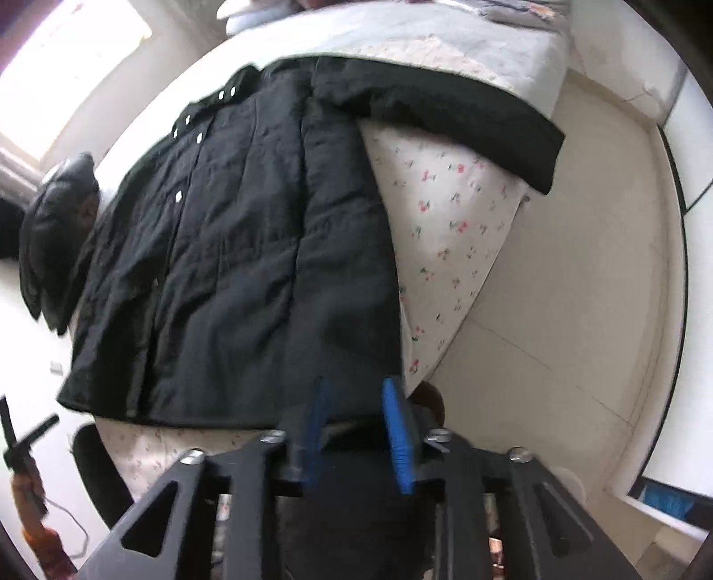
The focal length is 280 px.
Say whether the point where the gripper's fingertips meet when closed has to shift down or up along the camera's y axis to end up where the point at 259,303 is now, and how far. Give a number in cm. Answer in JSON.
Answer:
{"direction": "up", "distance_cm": 4.3}

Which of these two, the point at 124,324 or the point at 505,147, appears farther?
the point at 124,324

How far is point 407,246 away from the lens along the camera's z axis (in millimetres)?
240

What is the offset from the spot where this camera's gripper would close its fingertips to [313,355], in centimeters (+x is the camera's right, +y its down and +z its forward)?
(-3.4, -0.3, 7.9)

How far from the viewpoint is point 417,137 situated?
263 mm

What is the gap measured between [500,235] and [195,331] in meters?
0.322

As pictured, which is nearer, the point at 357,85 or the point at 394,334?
the point at 394,334

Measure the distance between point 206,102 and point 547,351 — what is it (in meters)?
0.974

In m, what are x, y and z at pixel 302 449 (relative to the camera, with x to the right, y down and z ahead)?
(-0.015, 0.039, 0.070)

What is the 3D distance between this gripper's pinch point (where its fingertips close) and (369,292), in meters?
0.105

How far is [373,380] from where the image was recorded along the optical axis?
19.7 centimetres

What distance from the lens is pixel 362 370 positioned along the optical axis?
0.658 ft

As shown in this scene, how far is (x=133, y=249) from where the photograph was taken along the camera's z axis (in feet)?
1.109

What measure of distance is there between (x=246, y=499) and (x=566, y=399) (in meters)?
0.692

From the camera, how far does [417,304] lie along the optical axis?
0.773ft

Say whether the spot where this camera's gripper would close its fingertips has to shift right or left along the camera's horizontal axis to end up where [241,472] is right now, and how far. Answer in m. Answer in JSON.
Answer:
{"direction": "left", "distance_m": 0.031}

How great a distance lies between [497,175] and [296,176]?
8.47 inches

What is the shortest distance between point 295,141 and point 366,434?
338mm

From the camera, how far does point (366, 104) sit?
26.4 centimetres

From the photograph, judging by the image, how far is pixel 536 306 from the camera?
55.7cm

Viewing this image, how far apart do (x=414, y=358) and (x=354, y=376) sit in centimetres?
6.1

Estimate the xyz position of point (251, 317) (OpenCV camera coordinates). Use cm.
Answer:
(-9.4, 0.6, 23.3)

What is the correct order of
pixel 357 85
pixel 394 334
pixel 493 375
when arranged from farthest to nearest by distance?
pixel 493 375 → pixel 357 85 → pixel 394 334

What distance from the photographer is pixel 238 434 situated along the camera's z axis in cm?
21.0

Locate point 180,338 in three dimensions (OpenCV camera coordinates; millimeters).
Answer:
(-189, 29, 251)

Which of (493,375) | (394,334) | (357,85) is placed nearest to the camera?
(394,334)

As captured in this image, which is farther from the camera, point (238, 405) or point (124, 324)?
point (124, 324)
